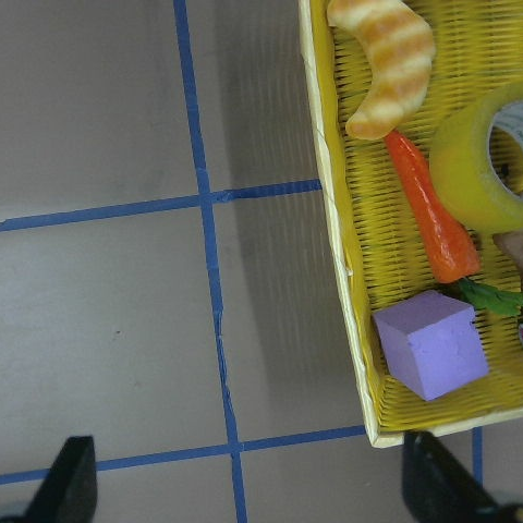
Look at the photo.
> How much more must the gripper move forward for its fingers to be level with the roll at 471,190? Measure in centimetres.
roughly 22.7 cm
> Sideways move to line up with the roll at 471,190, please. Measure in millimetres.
right 181 mm
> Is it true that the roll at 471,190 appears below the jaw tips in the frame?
no
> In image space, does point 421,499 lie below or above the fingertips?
below
